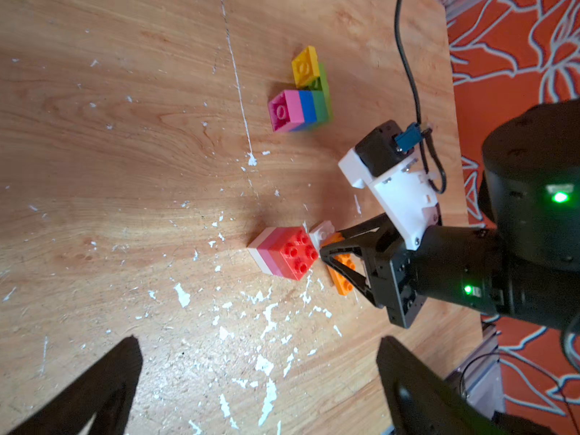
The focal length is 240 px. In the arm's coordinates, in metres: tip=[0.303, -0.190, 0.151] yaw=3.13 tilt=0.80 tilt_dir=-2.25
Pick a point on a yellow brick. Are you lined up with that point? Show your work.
Yellow brick: at (304, 64)
Going straight down, the gripper lands at: (174, 292)
Gap right in the picture ≈ 0.132 m
Gap up in the picture ≈ 0.233 m
Picture right, in the arm's axes = (cos(yaw), sin(yaw)) = (cos(3.13), sin(3.13)) = (-1.000, 0.012)
Picture up, in the arm's axes = (-sin(yaw), cos(yaw)) = (-0.012, -1.000)
Move = gap right × picture right + gap up × picture up = 0.132 × (-1.000, 0.012) + 0.233 × (-0.012, -1.000) = (-0.135, -0.231) m
Target = tip + move = (0.303, -0.190) + (-0.135, -0.231) = (0.168, -0.421) m
Length of the move = √((-0.135)² + (-0.231)²) = 0.268 m
Lined up (within 0.02 m)? 0.268 ≥ 0.02, so no
